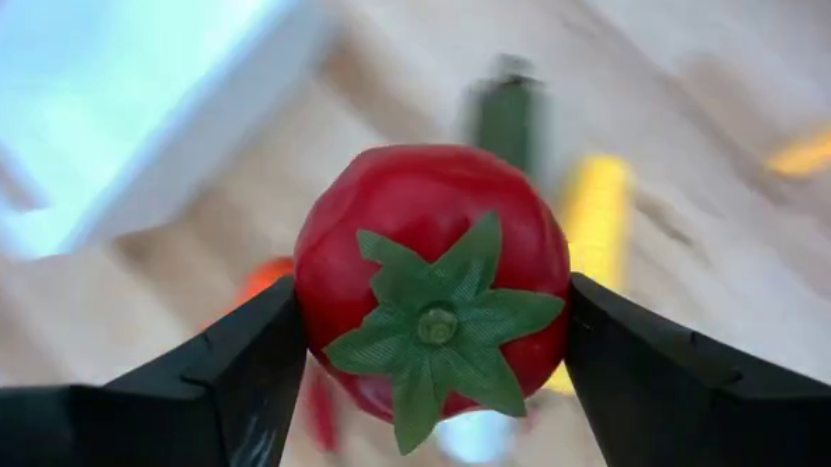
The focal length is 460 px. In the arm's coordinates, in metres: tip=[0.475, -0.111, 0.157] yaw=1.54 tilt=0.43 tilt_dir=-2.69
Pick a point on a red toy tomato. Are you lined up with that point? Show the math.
Red toy tomato: at (431, 256)
Where the gripper would land: (433, 295)
Gap right in the image ≈ 0.003 m
Gap up in the image ≈ 0.011 m
Image right, in the arm's axes = (cos(yaw), sin(yaw)) = (cos(1.54), sin(1.54)) = (0.031, 1.000)
Image up, in the arm's axes = (-sin(yaw), cos(yaw)) = (-1.000, 0.031)
Move = gap right · image right + gap up · image up = 0.003 · (0.031, 1.000) + 0.011 · (-1.000, 0.031) = (-0.011, 0.003) m
New position = tip + move = (0.475, -0.111) + (-0.011, 0.003) = (0.464, -0.108) m
Distance to move = √((-0.011)² + 0.003²) = 0.011 m
Lined up (within 0.02 m)? 0.011 < 0.02, so yes
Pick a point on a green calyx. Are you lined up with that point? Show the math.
Green calyx: at (431, 334)
Where the gripper would land: (433, 295)
Gap right in the image ≈ 0.003 m
Gap up in the image ≈ -0.003 m
Image right, in the arm's axes = (cos(yaw), sin(yaw)) = (cos(1.54), sin(1.54)) = (0.031, 1.000)
Image up, in the arm's axes = (-sin(yaw), cos(yaw)) = (-1.000, 0.031)
Move = gap right · image right + gap up · image up = 0.003 · (0.031, 1.000) + (-0.003) · (-1.000, 0.031) = (0.003, 0.003) m
New position = tip + move = (0.475, -0.111) + (0.003, 0.003) = (0.478, -0.108) m
Distance to move = √(0.003² + 0.003²) = 0.004 m
Lined up (within 0.02 m)? 0.004 < 0.02, so yes
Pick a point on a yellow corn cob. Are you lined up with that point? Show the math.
Yellow corn cob: at (596, 216)
Where the gripper would land: (433, 295)
Gap right in the image ≈ 0.064 m
Gap up in the image ≈ 0.022 m
Image right, in the arm's axes = (cos(yaw), sin(yaw)) = (cos(1.54), sin(1.54)) = (0.031, 1.000)
Image up, in the arm's axes = (-sin(yaw), cos(yaw)) = (-1.000, 0.031)
Move = gap right · image right + gap up · image up = 0.064 · (0.031, 1.000) + 0.022 · (-1.000, 0.031) = (-0.020, 0.065) m
New position = tip + move = (0.475, -0.111) + (-0.020, 0.065) = (0.455, -0.046) m
Distance to move = √((-0.020)² + 0.065²) = 0.068 m
Lined up (within 0.02 m)? 0.068 ≥ 0.02, so no
